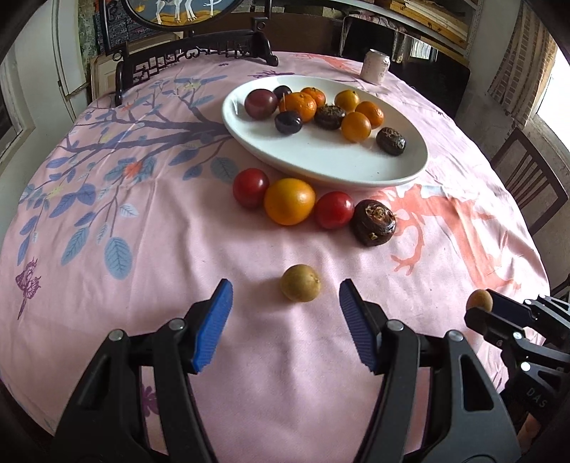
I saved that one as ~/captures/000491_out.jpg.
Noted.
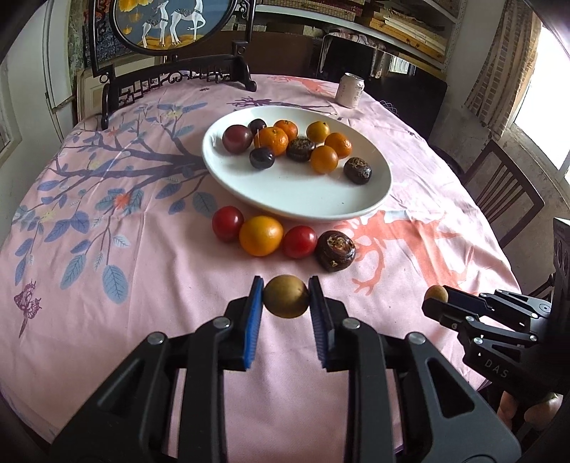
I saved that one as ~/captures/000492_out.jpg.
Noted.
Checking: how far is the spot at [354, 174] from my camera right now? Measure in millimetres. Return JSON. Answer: {"answer_mm": 273}
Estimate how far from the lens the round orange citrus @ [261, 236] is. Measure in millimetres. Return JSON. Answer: {"answer_mm": 182}
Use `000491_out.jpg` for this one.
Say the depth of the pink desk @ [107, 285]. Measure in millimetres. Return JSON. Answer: {"answer_mm": 124}
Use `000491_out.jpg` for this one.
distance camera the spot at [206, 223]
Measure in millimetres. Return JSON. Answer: {"answer_mm": 166}
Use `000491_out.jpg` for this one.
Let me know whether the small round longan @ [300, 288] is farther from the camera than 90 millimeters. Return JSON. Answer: {"answer": true}
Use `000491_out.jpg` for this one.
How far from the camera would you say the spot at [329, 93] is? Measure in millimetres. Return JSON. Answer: {"answer_mm": 302}
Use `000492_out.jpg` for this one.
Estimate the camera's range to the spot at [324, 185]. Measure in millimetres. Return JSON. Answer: {"answer_mm": 269}
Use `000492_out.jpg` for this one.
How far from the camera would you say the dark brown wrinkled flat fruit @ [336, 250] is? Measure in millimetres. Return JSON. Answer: {"answer_mm": 195}
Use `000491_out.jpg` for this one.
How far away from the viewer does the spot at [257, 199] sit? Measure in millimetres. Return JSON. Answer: {"answer_mm": 165}
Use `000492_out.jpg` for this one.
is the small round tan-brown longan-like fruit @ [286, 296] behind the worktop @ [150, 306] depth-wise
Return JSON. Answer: {"answer": false}
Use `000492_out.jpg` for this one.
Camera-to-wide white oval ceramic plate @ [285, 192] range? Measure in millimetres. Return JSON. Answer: {"answer_mm": 249}
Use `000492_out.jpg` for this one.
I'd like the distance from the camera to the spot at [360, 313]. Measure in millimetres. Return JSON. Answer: {"answer_mm": 180}
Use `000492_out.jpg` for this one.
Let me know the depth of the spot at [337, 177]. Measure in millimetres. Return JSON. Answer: {"answer_mm": 284}
